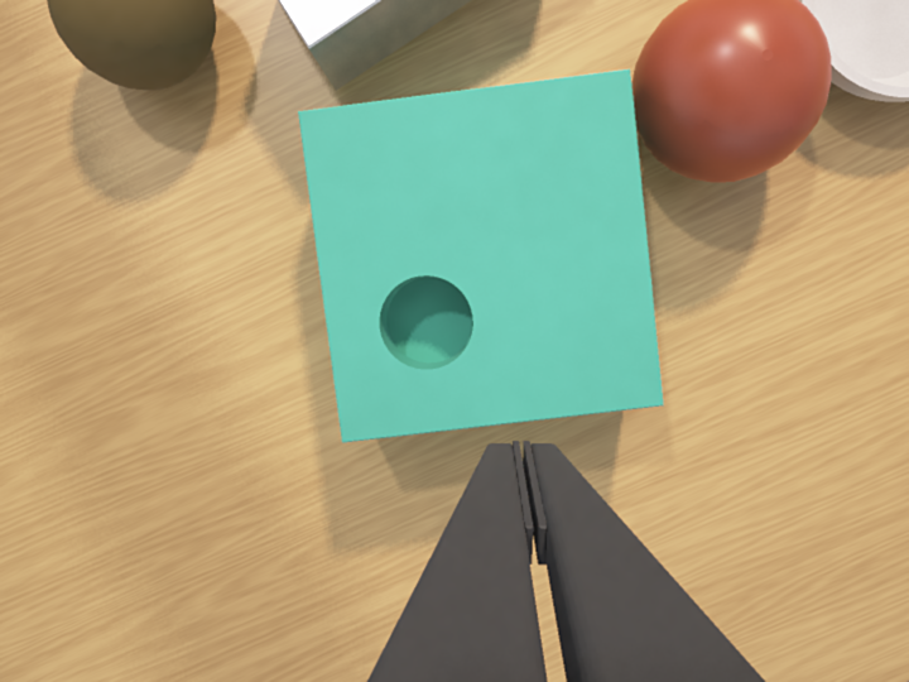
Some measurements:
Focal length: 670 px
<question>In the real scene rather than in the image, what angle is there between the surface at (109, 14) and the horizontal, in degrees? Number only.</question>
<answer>25</answer>
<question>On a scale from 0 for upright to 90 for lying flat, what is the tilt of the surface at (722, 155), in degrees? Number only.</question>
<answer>29</answer>
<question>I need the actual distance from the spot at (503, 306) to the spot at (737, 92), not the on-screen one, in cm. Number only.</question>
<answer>10.1</answer>
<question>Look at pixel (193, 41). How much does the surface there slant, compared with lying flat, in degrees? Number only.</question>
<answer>79</answer>
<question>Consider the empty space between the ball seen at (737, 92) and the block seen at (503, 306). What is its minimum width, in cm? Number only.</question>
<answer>0.6</answer>
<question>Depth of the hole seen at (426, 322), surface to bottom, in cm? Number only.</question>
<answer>2.3</answer>
